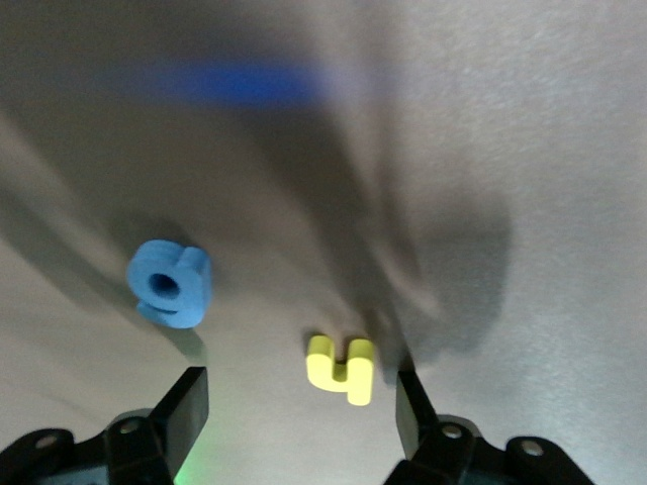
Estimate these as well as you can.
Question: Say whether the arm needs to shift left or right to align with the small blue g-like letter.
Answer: Left

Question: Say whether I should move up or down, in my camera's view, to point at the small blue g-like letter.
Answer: Up

